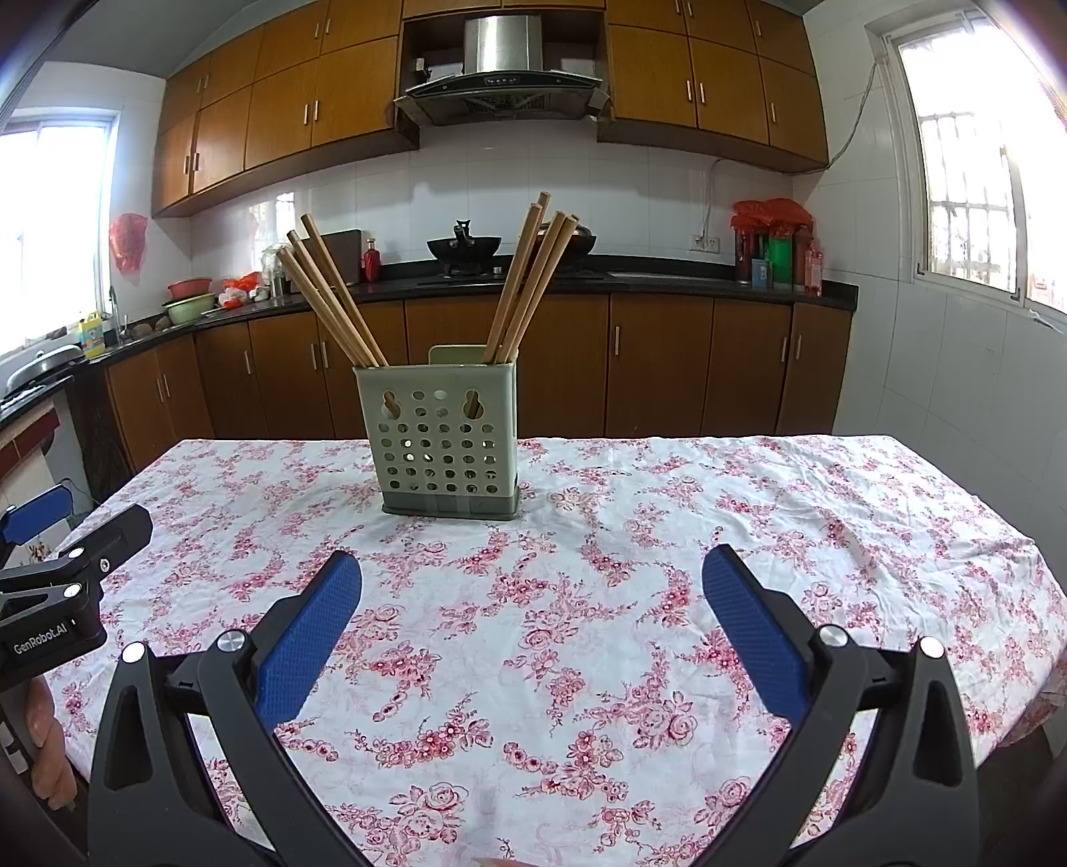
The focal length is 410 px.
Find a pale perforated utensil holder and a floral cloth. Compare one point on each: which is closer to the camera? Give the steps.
Pale perforated utensil holder: pixel (439, 419), depth ~ 32.9 cm
Floral cloth: pixel (535, 687), depth ~ 20.7 cm
Comparison: 20.7 < 32.9
Closer: floral cloth
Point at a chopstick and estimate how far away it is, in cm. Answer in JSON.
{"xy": [557, 236], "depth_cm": 23.9}
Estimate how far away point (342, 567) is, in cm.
9.8
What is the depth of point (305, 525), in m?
0.345
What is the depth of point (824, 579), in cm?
26.1
